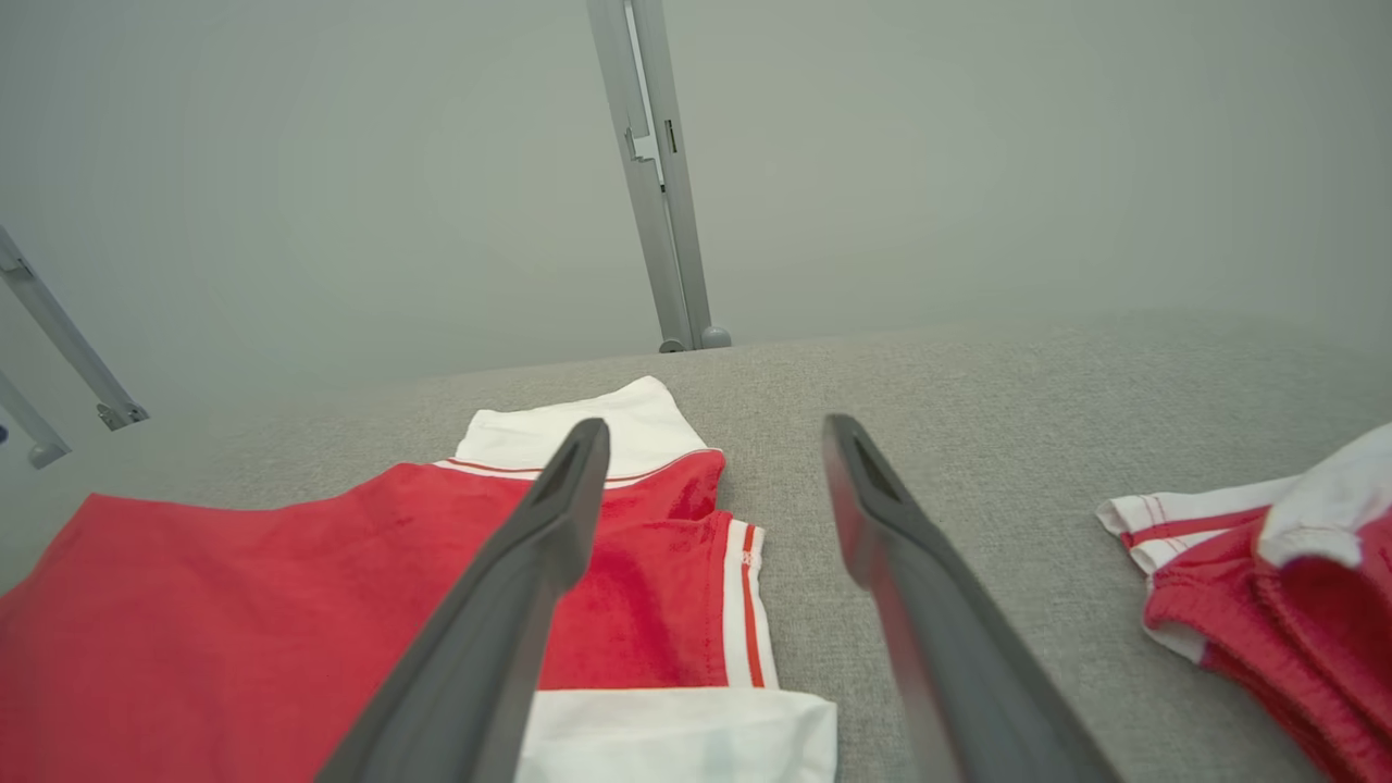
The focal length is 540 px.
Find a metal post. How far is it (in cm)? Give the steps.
Pixel: (653, 175)
Edges: (626, 179), (688, 167)
Size in the image = sqrt((688 - 626)^2 + (179 - 167)^2) = 63 px
Real size ≈ 7.5 cm
Distance from the camera = focal length * real size / size in the image = 540 * 7.5 / 63 = 64.3 cm
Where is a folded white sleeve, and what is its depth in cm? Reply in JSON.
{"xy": [675, 738], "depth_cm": 15.5}
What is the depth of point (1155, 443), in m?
0.25
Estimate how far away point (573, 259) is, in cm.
69.6
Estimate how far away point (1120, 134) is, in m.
0.56
